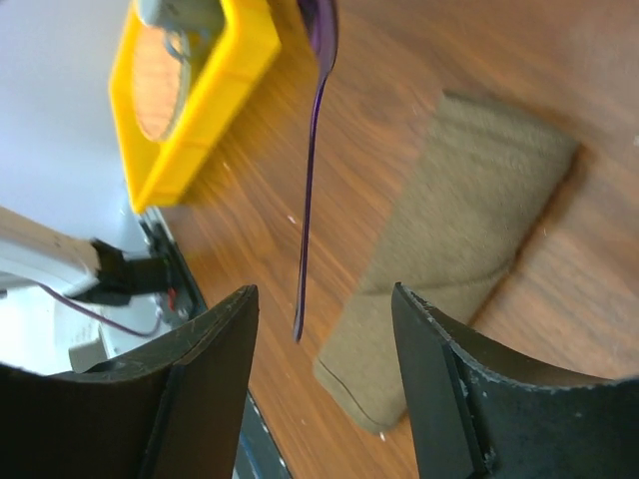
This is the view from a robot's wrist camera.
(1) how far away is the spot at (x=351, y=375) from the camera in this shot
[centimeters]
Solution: ~30.6 centimeters
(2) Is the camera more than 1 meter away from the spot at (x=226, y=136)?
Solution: No
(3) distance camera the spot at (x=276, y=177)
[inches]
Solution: ~16.2 inches
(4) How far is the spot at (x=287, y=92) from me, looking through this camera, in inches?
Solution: ~15.2 inches
